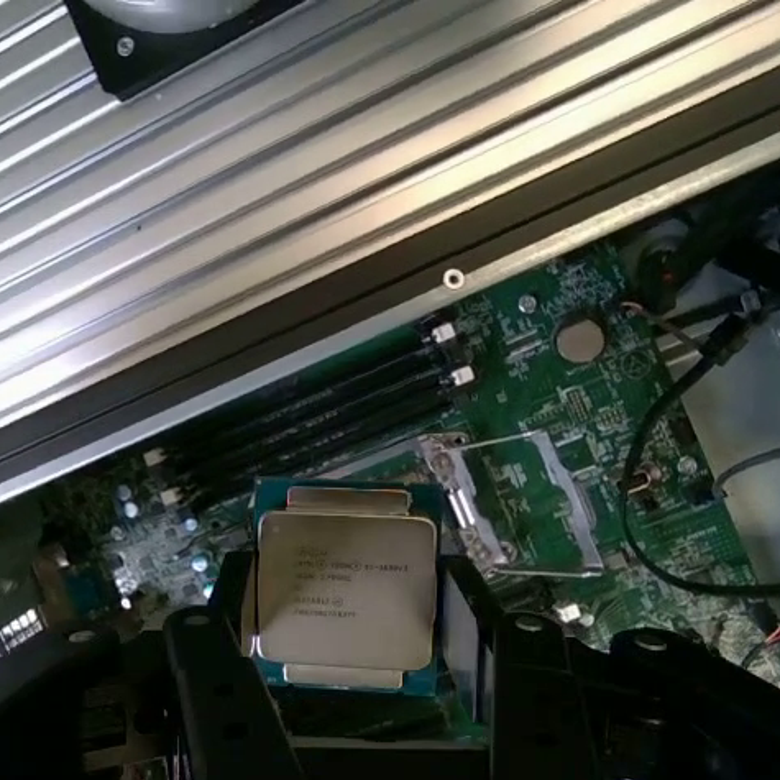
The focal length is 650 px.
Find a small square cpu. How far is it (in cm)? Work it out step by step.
Location: (344, 583)
Opposite edges: (341, 686), (349, 484)
Apparent span = sqrt((349 - 341)^2 + (686 - 484)^2) = 202 px
Physical span: about 4.3 cm
Depth = focal length * physical span / apparent span = 650 * 4.3 / 202 = 13.8 cm
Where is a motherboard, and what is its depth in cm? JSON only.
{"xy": [508, 401], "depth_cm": 29.7}
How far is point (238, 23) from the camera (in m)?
0.322
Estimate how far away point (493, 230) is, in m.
0.148
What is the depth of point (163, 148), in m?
0.341
